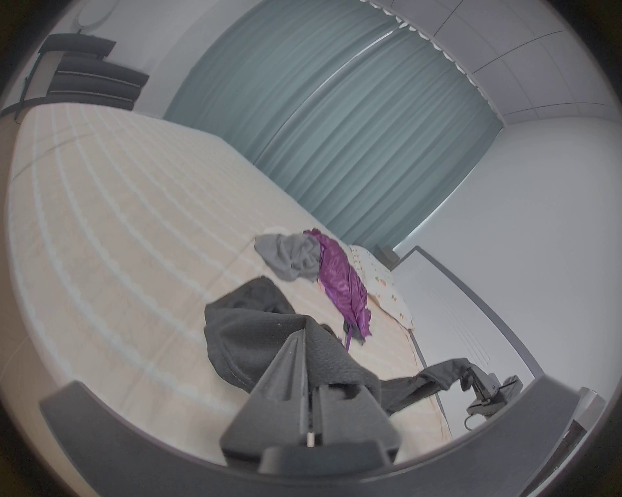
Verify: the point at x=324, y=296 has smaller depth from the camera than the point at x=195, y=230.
Nope.
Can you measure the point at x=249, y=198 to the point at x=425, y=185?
About 1.68 m.
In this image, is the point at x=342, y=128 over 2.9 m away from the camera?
Nope.
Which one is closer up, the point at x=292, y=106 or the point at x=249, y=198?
The point at x=249, y=198.
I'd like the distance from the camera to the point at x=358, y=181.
About 1.53 m.
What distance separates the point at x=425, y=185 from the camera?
About 1.46 m.
